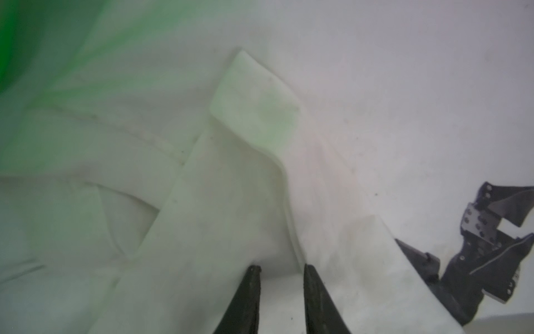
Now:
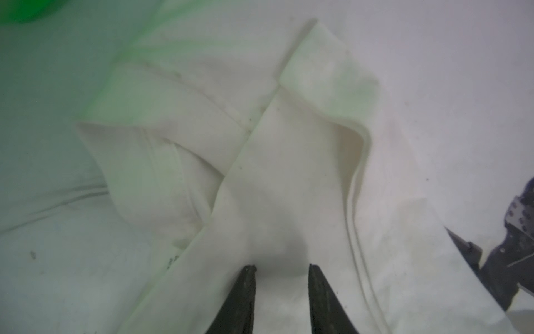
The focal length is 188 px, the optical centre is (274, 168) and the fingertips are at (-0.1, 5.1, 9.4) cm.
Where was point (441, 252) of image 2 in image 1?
[392, 270]
